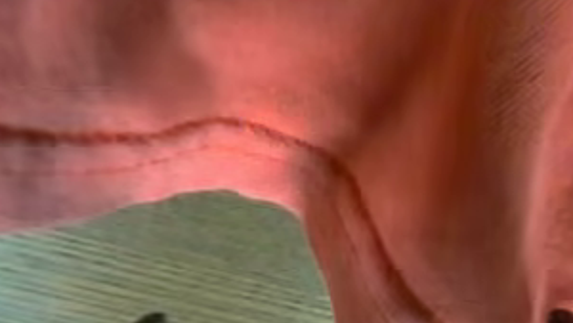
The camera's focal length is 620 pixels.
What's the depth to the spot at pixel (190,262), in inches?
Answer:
5.6 in
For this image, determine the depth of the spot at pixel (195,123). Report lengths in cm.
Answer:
10.7 cm
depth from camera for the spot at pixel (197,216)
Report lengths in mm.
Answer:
136 mm
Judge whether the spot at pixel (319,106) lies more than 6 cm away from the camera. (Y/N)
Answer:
Y
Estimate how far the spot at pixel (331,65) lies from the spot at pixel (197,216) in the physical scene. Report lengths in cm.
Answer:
4.9 cm
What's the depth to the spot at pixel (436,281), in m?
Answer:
0.106 m
